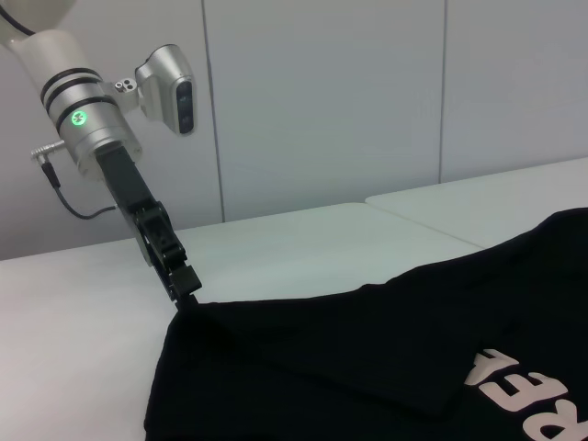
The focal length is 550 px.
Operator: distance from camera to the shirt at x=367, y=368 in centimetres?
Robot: 41.4 cm.
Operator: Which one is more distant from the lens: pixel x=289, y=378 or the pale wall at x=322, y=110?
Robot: The more distant is the pale wall at x=322, y=110.
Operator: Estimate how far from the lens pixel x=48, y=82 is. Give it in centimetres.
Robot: Close to 48.3 cm.
